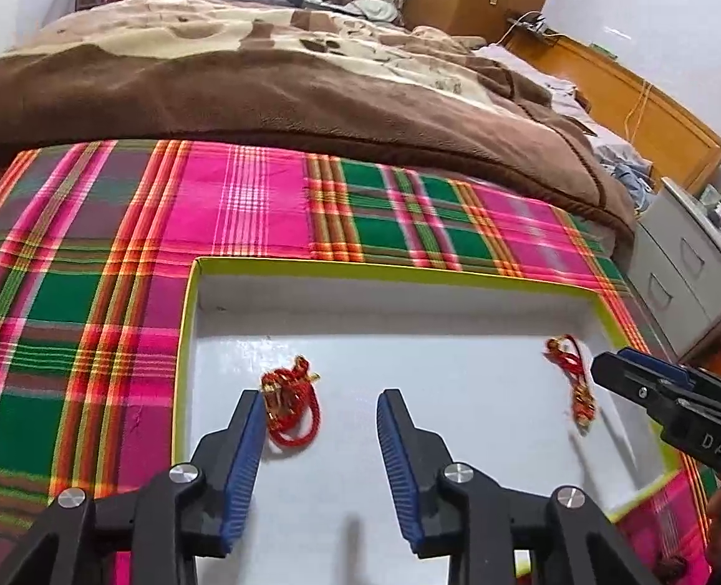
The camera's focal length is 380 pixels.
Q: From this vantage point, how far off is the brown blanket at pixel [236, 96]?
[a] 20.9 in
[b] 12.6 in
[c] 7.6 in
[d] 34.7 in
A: [a]
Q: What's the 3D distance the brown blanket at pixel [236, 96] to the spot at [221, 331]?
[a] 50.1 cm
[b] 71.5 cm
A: [a]
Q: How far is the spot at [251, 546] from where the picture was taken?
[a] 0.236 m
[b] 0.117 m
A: [b]
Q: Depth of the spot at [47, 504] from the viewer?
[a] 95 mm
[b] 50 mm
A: [a]
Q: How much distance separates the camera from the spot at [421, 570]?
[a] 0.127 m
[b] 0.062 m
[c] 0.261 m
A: [a]
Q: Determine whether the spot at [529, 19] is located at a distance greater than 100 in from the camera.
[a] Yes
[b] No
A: [b]
